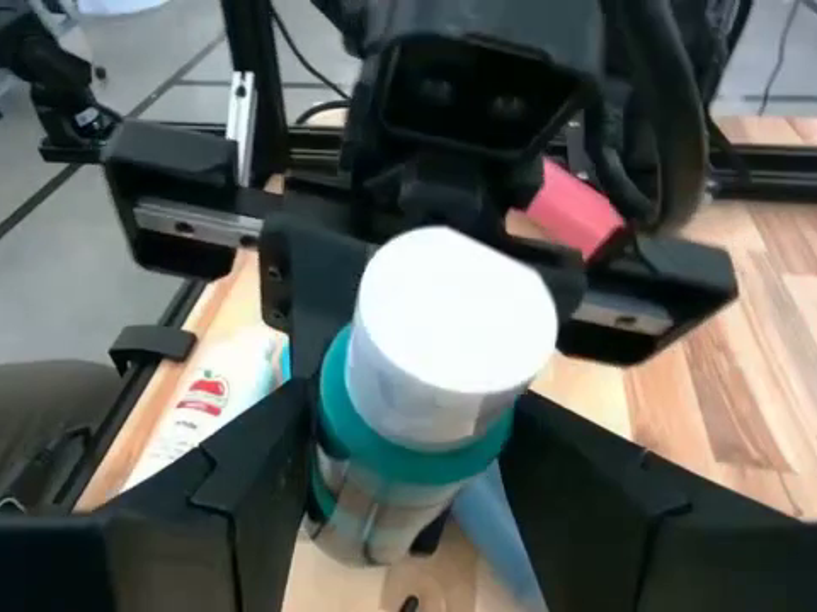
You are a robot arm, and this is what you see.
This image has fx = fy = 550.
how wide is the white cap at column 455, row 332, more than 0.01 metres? yes
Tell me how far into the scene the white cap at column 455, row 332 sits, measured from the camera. ~71 millimetres
